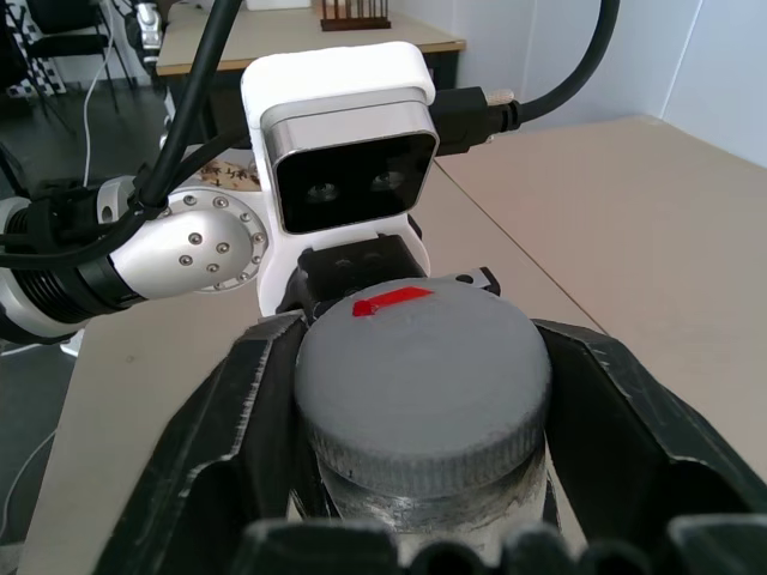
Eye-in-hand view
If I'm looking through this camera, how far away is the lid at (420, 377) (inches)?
It's about 3.2 inches away.

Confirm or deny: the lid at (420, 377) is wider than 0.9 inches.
yep

